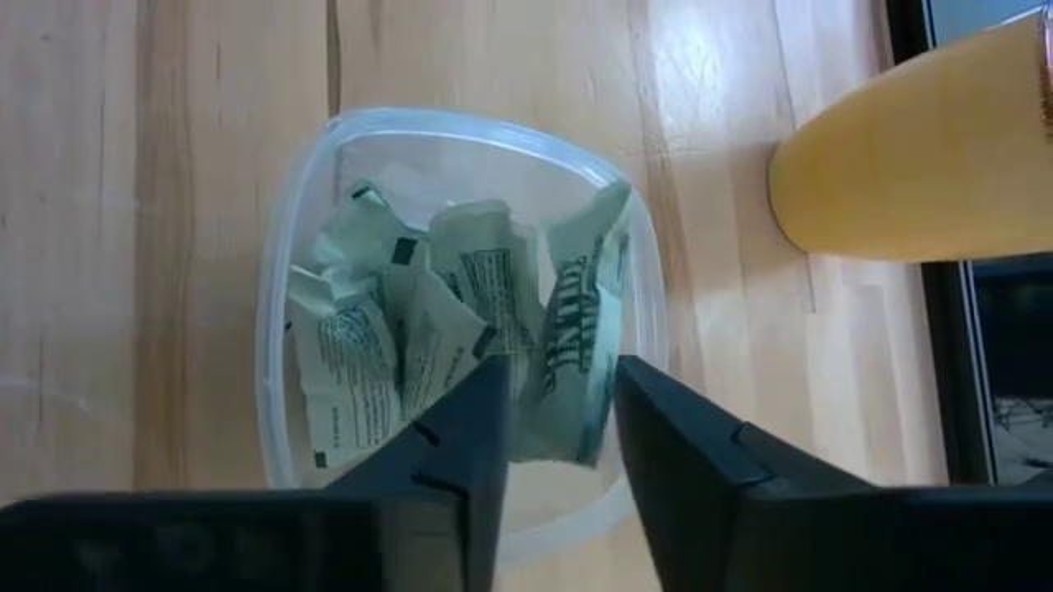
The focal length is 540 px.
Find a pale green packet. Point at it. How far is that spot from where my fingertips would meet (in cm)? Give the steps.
Where the fingertips would meet: at (576, 384), depth ≈ 10.9 cm
Pale green packet: at (565, 402), depth ≈ 10.8 cm
Forward = object depth - fingertip depth = 10.8 - 10.9 = -0.1 cm
Right of the fingertips ≈ -0.2 cm
Down from the fingertips ≈ 0.3 cm
Distance = sqrt(forward^2 + right^2 + down^2) = sqrt((-0.1)^2 + (-0.2)^2 + 0.3^2) = 0.4 cm
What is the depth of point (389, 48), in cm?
15.9
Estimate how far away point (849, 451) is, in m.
0.265
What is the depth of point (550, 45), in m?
0.193
